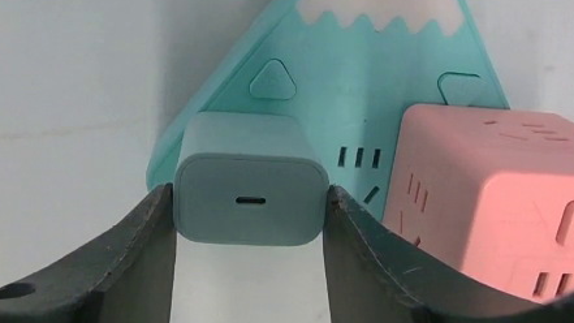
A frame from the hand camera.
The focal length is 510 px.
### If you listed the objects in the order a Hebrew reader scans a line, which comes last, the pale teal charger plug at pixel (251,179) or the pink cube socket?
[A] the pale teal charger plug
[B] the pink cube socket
A

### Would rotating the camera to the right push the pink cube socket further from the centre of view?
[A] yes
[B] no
B

